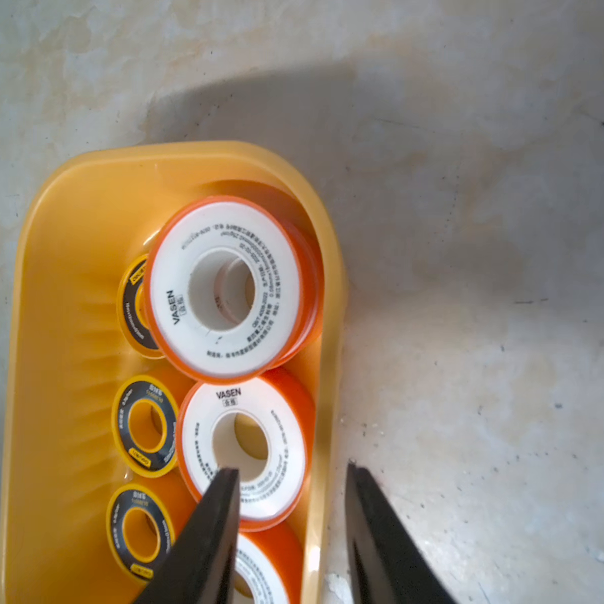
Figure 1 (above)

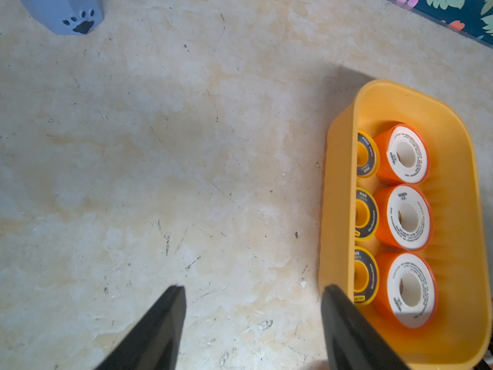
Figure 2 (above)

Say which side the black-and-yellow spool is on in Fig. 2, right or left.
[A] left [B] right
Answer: [B]
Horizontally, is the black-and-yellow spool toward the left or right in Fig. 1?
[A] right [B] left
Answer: [B]
